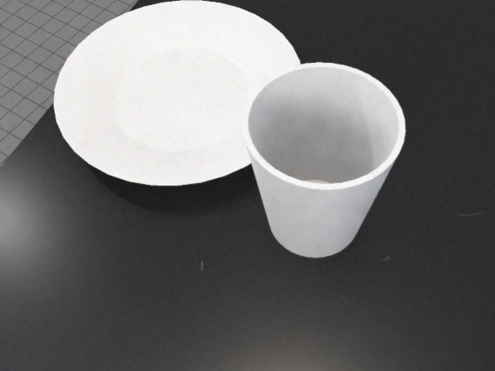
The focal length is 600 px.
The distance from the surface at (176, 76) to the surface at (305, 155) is 0.13 m.
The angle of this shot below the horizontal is 56 deg.
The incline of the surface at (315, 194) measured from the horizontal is 83 deg.
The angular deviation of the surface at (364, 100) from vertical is 8 deg.
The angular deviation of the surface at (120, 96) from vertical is 90 deg.
